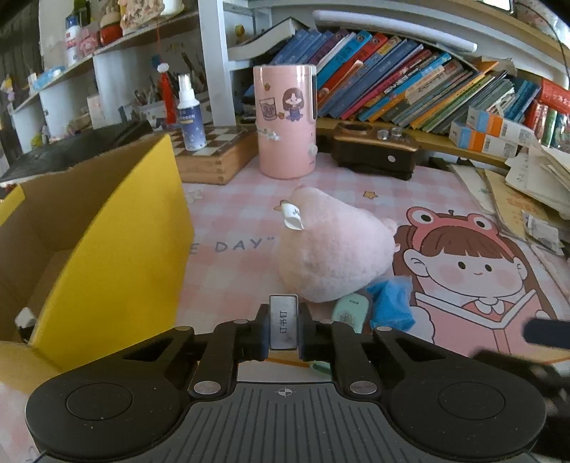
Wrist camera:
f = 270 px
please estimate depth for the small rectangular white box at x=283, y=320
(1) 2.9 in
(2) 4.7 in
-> (2) 4.7 in
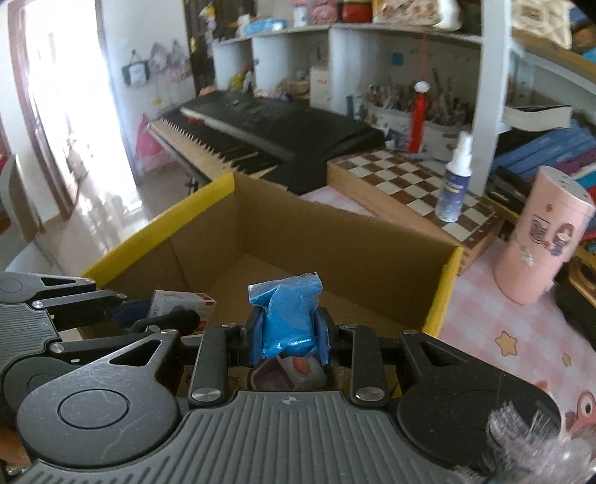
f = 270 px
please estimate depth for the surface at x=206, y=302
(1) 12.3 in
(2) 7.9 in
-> (2) 7.9 in
